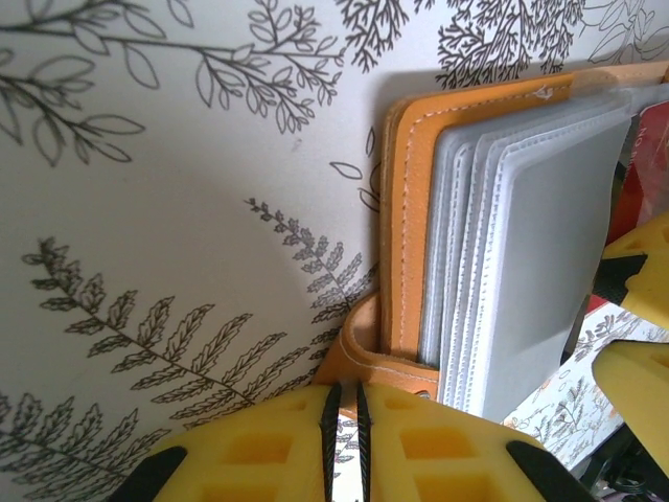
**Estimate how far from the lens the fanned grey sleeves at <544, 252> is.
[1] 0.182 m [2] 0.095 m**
[2]

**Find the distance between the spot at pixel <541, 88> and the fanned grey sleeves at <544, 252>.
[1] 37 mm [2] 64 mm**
[1]

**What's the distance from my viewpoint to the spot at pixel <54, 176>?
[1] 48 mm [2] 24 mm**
[1]

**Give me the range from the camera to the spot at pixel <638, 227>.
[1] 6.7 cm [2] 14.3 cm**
[2]

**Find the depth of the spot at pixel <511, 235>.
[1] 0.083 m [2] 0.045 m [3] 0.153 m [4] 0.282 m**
[1]

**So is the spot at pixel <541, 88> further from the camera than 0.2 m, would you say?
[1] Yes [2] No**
[2]

